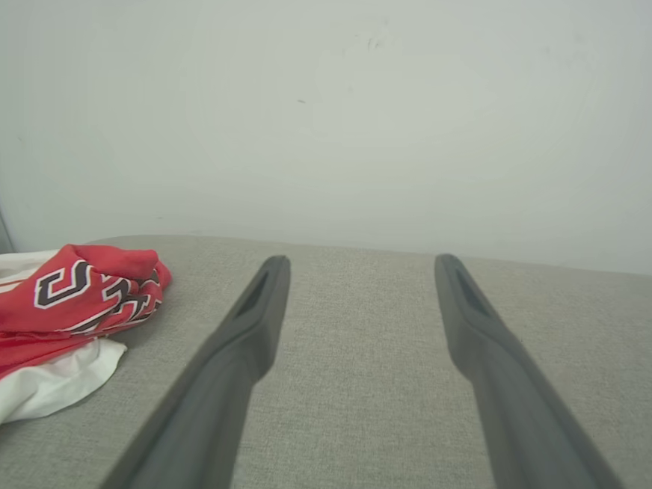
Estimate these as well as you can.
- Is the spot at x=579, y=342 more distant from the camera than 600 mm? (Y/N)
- N
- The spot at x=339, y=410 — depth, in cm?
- Roughly 25.5 cm from the viewpoint.
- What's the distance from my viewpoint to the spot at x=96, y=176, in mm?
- Maybe 717 mm.
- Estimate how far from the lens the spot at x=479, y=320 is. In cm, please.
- Close to 7.5 cm.
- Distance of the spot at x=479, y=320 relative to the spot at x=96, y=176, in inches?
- Just about 31.3 in.
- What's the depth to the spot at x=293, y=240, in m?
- About 0.708 m from the camera.
